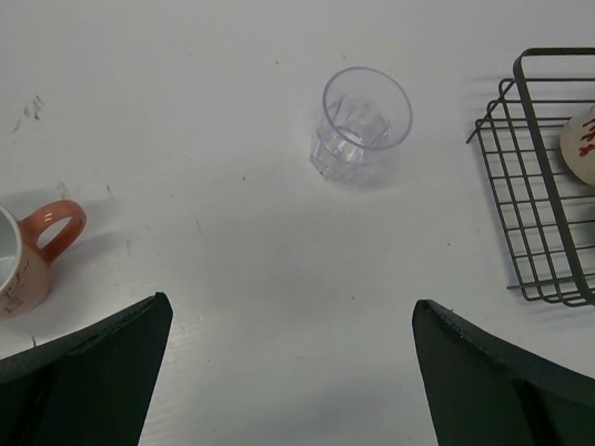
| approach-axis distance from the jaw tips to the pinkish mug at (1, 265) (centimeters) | 14 |
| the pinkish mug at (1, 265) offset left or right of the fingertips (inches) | left: 10 |
